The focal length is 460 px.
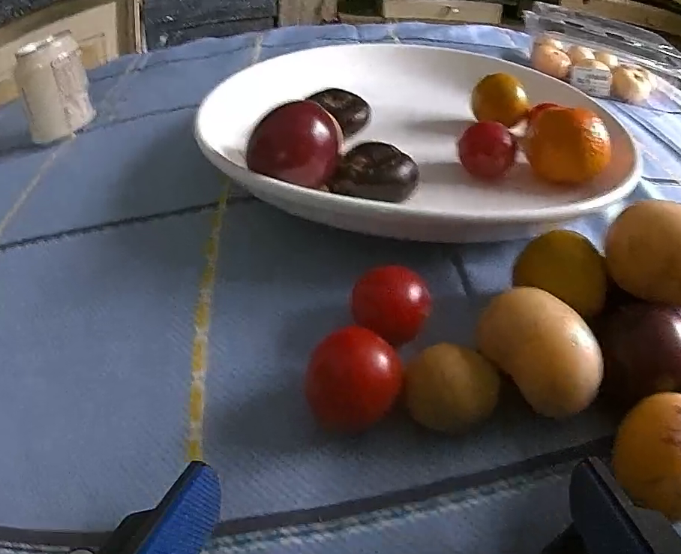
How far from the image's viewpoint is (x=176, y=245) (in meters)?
0.212

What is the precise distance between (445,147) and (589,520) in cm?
22.6

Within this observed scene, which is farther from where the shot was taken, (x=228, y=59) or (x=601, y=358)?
(x=228, y=59)

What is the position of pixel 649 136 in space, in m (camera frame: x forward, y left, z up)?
(0.322, -0.260, 0.132)

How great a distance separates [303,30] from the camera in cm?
51.4

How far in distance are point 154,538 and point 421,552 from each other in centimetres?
7.3

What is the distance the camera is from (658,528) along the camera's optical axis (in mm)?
63

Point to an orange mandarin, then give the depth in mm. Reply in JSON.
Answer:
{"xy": [568, 143], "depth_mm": 206}

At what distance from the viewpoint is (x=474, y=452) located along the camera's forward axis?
0.131m

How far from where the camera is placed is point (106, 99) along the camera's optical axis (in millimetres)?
398

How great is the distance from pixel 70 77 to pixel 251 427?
0.340 meters

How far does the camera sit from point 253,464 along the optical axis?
132 mm

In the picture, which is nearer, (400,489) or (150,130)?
(400,489)

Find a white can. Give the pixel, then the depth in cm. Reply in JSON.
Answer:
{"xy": [53, 85], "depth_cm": 30.2}

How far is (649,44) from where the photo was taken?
349 mm

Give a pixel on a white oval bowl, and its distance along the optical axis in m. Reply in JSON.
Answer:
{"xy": [417, 217], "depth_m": 0.162}

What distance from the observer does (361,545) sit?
11.2cm

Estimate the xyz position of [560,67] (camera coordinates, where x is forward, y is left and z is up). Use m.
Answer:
(0.394, -0.212, 0.220)

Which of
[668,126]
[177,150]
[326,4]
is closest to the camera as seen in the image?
[177,150]

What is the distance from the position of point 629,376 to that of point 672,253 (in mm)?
44
